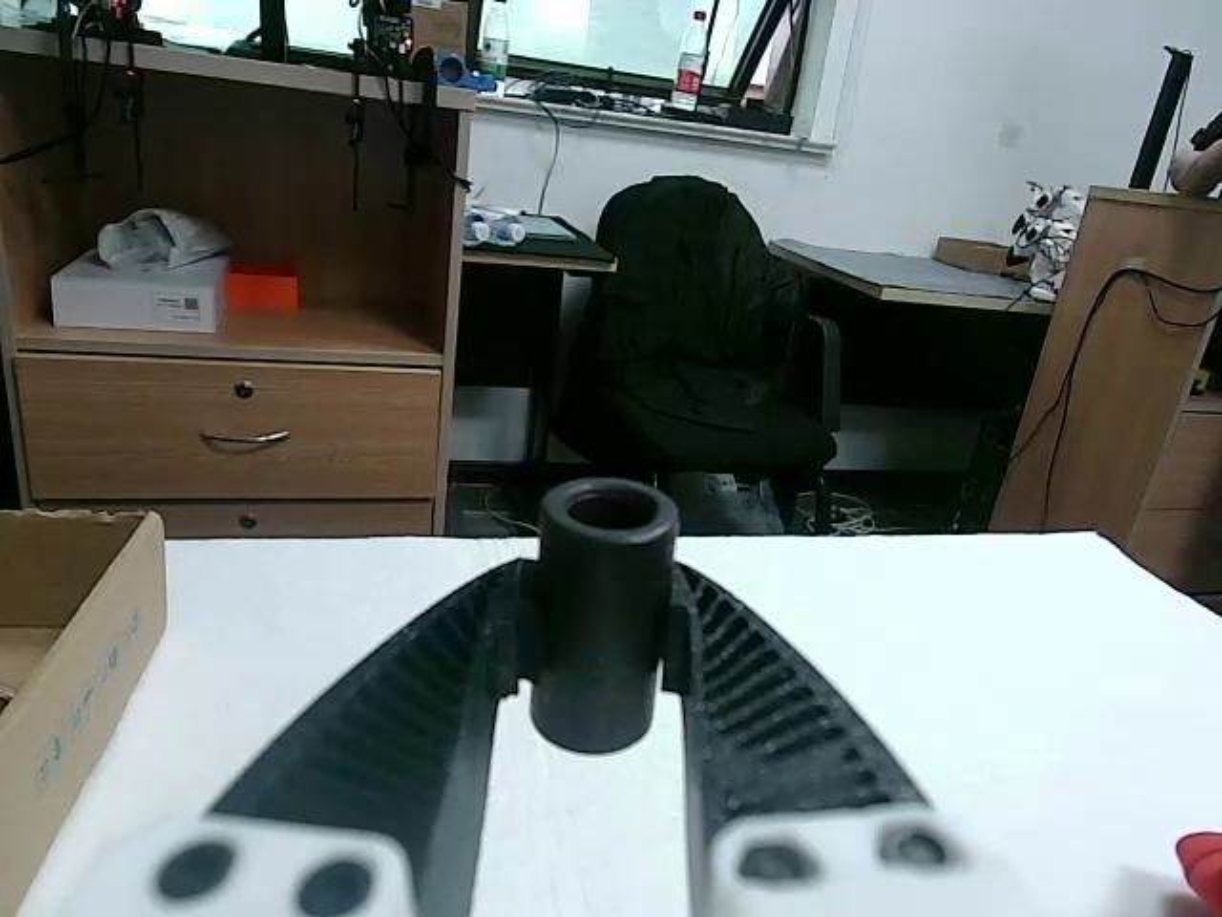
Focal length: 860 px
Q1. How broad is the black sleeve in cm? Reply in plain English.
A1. The real-world width of the black sleeve is close to 1.8 cm.

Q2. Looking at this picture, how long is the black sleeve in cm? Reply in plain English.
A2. End to end, the black sleeve spans about 4.2 cm.

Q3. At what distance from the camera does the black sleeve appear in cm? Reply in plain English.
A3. Measured from the camera, the black sleeve is 12.3 cm away.

